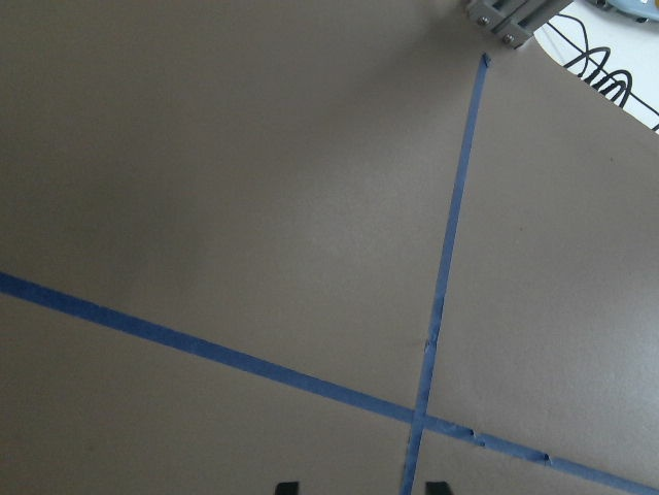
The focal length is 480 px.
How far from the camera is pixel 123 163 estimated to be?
0.28 metres

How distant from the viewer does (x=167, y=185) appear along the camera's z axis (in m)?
0.29

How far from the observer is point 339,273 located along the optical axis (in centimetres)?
32.7

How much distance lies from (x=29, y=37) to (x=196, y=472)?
267 millimetres

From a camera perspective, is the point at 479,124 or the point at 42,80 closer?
the point at 42,80

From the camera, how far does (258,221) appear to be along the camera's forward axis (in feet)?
1.02

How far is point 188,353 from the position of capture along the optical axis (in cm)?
27.7

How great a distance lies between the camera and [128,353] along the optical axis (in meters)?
0.27

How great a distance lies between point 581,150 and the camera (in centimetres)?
47.1

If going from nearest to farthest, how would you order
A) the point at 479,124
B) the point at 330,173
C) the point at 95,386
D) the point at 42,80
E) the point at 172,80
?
the point at 95,386
the point at 42,80
the point at 172,80
the point at 330,173
the point at 479,124

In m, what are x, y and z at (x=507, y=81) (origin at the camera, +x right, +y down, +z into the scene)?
(0.165, -0.156, 0.445)

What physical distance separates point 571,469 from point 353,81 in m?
0.35

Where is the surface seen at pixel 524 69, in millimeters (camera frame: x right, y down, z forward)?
(187, -173, 459)

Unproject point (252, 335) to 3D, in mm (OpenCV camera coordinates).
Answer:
(-47, 52, 293)

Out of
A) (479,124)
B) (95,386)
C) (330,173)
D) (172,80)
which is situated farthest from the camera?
(479,124)

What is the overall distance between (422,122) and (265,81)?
13.4cm

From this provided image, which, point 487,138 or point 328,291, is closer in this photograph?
point 328,291

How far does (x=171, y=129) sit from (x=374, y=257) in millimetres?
159

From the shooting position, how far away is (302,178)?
33.0cm

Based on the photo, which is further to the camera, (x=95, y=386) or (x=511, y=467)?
(x=511, y=467)

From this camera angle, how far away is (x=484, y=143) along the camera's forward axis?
0.42 metres

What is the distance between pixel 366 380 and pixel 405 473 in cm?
6.8

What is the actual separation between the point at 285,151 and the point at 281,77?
5.6 centimetres
